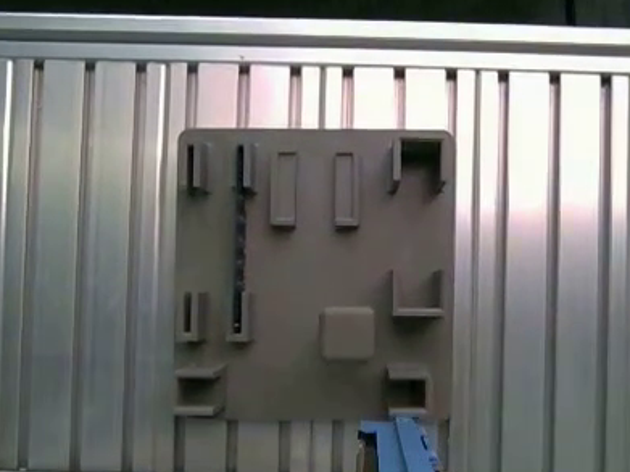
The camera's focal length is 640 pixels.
From the camera, how far is pixel <115, 242>?
(A) 49.5 centimeters (B) 106.7 centimeters (C) 22.9 centimeters
A
does the camera sit more than 20 centimeters from the grey fixture plate at <318, 281>
(A) Yes (B) No
A
Estimate the camera's range to pixel <535, 94>.
(A) 32.6 centimeters (B) 48.6 centimeters
B
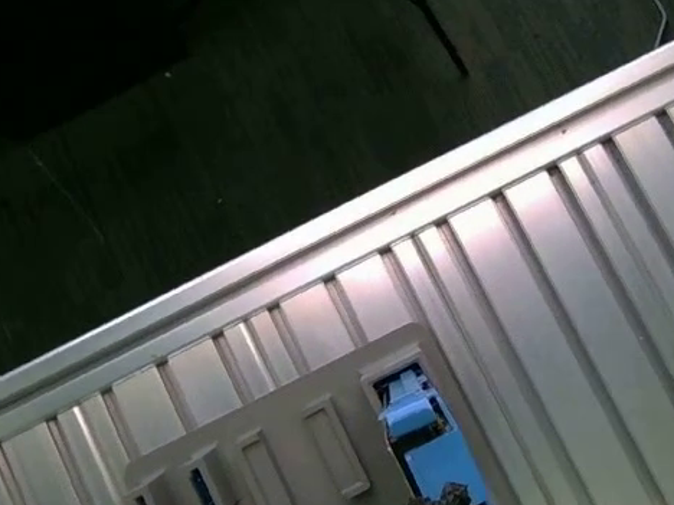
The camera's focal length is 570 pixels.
From the camera, how far is the disk at <406, 410>?
(A) 5.6 centimeters (B) 2.9 centimeters (C) 10.8 centimeters (D) 20.5 centimeters
D
does the camera sit more than 20 centimeters from the holder at <284, 456>
(A) Yes (B) No
A
Estimate the camera's range to pixel <641, 376>.
(A) 33.9 centimeters (B) 73.9 centimeters (C) 15.5 centimeters
A
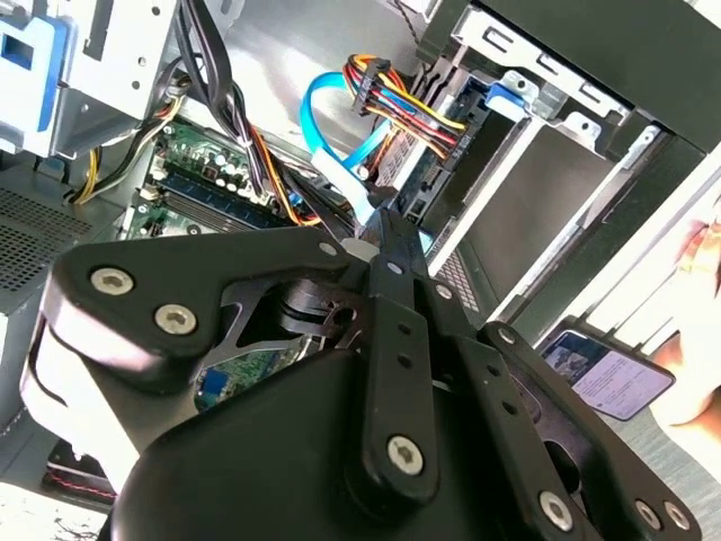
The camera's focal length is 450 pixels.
From the camera, how far is pixel <310, 500>?
(A) 9.6 centimeters (B) 6.0 centimeters
B
does the camera sit more than 5 centimeters from pixel <460, 324>
(A) Yes (B) No
A
Estimate the camera's range to pixel <541, 387>.
(A) 7.5 centimeters (B) 21.1 centimeters (C) 10.6 centimeters (D) 14.9 centimeters
C
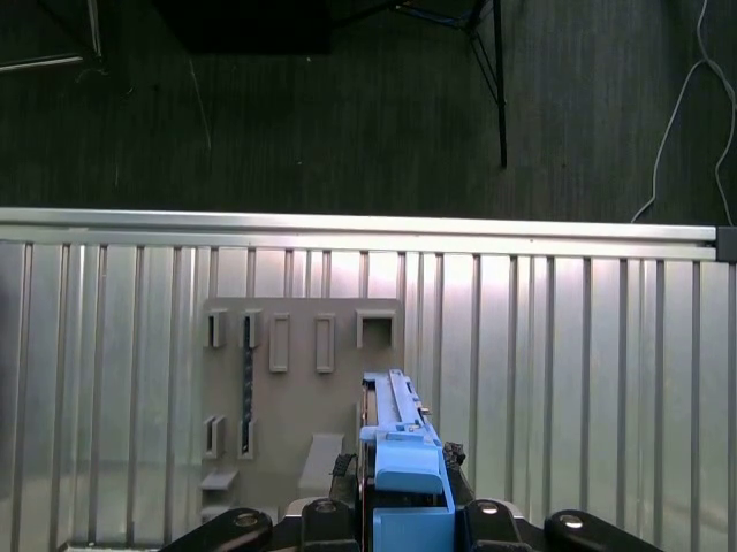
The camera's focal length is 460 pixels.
From the camera, how far is pixel <341, 73>?
(A) 531.8 centimeters (B) 128.7 centimeters (C) 261.7 centimeters (D) 1081.0 centimeters
B
does the camera sit more than 75 centimeters from the grey holder at <302, 381>
(A) Yes (B) No
B
Estimate the camera's range to pixel <48, 493>.
(A) 22.7 centimeters (B) 11.0 centimeters (C) 97.1 centimeters (D) 47.0 centimeters
D
